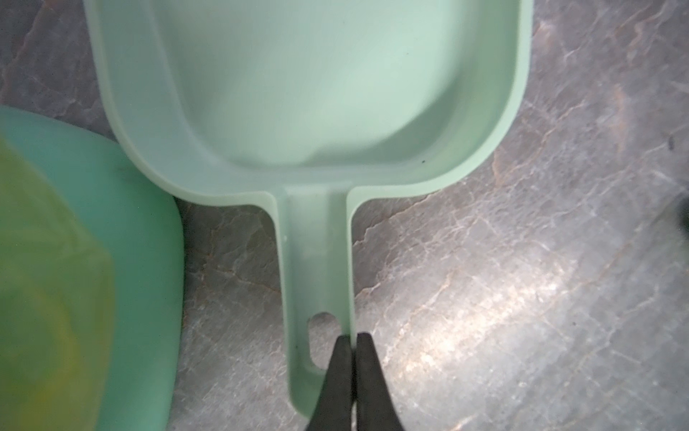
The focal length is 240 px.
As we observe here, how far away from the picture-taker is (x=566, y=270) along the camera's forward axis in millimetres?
110

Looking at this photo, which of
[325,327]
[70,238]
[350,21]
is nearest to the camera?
[70,238]

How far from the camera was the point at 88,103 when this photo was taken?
124 mm

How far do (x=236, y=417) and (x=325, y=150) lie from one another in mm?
146

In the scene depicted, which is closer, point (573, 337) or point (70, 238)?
point (70, 238)

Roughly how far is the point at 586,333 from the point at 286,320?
13.5 cm

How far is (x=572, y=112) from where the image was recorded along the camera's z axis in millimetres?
102

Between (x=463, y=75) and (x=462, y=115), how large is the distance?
0.60 inches

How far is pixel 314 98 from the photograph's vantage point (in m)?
0.107

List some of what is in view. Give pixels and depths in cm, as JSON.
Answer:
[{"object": "dustpan", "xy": [336, 92], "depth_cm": 10.6}]

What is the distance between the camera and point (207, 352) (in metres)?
0.133

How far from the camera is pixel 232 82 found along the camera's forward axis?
0.107m

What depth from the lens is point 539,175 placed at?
0.348ft

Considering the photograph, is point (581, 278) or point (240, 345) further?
point (240, 345)

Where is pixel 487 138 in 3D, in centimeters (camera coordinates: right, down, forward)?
(4.6, -2.2, 7.9)

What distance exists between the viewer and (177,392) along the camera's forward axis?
0.451 ft

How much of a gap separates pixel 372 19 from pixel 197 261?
0.446ft

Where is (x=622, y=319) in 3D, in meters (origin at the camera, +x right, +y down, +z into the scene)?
(0.124, 0.046, 0.109)
